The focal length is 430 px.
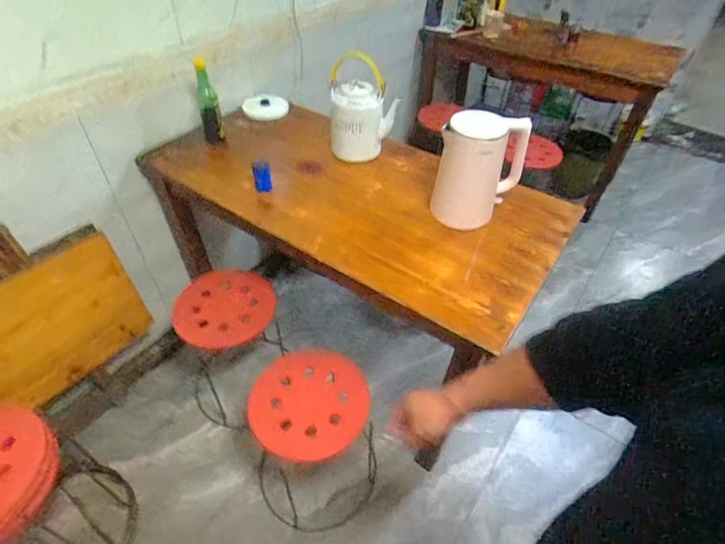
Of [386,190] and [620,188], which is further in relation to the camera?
[620,188]

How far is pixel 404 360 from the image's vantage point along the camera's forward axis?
1.571 metres

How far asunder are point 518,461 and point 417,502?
0.327 m

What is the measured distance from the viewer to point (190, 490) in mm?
1254

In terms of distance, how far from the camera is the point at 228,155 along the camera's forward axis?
3.760ft

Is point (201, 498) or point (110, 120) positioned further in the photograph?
point (201, 498)

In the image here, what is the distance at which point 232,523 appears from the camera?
1201 mm

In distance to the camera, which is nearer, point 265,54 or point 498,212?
point 498,212

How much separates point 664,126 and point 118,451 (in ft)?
7.600

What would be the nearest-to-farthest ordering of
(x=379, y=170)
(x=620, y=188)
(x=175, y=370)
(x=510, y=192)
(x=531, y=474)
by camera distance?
(x=510, y=192) < (x=379, y=170) < (x=531, y=474) < (x=175, y=370) < (x=620, y=188)

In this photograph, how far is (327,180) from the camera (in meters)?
1.076

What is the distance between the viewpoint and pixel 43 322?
3.767 feet

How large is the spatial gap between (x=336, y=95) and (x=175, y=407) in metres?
1.080

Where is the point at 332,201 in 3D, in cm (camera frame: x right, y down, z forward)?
(-7.4, -17.1, 104.1)

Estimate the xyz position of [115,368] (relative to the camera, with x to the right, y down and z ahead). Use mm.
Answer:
(-783, 307, 1367)

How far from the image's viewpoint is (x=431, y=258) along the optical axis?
38.07 inches

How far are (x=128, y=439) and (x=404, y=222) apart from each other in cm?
105.2

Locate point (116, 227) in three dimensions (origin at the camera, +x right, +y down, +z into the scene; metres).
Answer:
(-0.687, -0.125, 1.207)

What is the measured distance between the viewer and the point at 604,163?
174.7cm

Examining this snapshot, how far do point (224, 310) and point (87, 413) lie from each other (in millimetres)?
603

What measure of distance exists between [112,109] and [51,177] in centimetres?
21.9

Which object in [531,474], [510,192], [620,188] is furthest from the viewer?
[620,188]

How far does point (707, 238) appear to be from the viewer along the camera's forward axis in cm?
165.1
